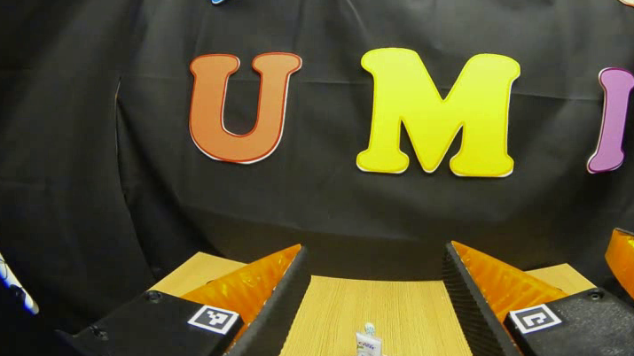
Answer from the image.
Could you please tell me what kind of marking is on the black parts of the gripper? Black-and-white square marker tags
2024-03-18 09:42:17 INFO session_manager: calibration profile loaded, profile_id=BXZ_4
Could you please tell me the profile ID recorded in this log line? BXZ_4
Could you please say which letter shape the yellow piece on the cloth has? The letter M
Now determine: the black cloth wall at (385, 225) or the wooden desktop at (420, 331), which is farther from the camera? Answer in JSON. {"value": "black cloth wall"}
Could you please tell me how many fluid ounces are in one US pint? There are 16 US fluid ounces in one US pint.
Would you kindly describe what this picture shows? A gripper with orange and black fingers reaches over a light wooden surface holding a small whitish item, in front of a black cloth with colourful letters on it.
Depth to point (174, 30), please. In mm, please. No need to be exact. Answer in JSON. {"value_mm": 635}
